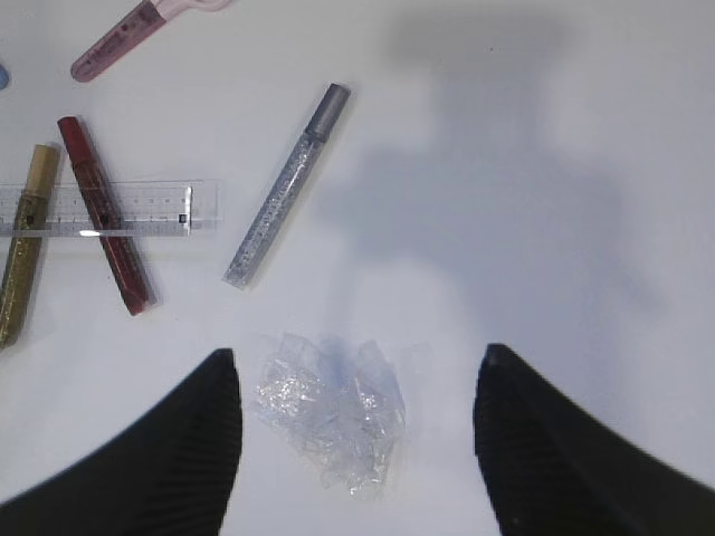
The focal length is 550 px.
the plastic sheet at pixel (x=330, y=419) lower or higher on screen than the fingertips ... Lower.
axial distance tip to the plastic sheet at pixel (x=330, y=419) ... 14.1 centimetres.
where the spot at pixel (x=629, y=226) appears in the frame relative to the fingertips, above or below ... Above.
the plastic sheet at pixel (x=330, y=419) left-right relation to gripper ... Left.
